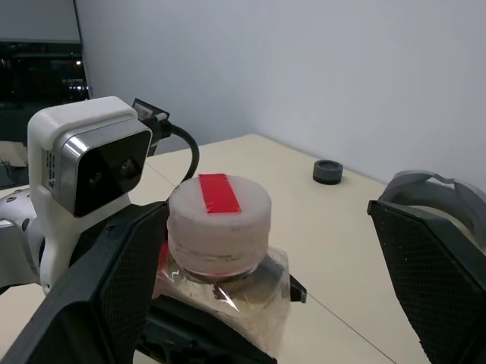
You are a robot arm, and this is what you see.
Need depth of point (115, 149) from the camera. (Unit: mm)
approximately 124 mm

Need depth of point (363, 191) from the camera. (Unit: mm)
approximately 594 mm

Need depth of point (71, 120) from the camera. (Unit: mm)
approximately 117 mm

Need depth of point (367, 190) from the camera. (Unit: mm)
approximately 597 mm

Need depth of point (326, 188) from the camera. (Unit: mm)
approximately 602 mm

